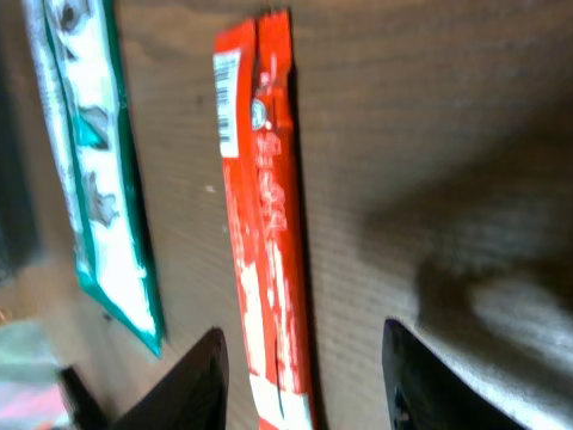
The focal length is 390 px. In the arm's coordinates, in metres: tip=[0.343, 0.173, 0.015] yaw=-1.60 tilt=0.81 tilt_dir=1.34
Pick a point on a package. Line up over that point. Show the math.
Package: pixel (252, 48)
Where the gripper would land: (365, 313)
Gap right in the picture ≈ -0.040 m
Gap up in the picture ≈ 0.075 m
Picture right, in the arm's axes = (cos(yaw), sin(yaw)) = (cos(-1.60), sin(-1.60)) = (-0.029, -1.000)
Picture up, in the arm's axes = (-sin(yaw), cos(yaw)) = (1.000, -0.029)
Move = gap right · picture right + gap up · picture up = -0.040 · (-0.029, -1.000) + 0.075 · (1.000, -0.029) = (0.076, 0.038) m
New position = tip + move = (0.343, 0.173) + (0.076, 0.038) = (0.419, 0.211) m
Distance to move = √(0.076² + 0.038²) = 0.085 m
Lined up to begin with (within 0.02 m)? 0.085 ≥ 0.02, so no
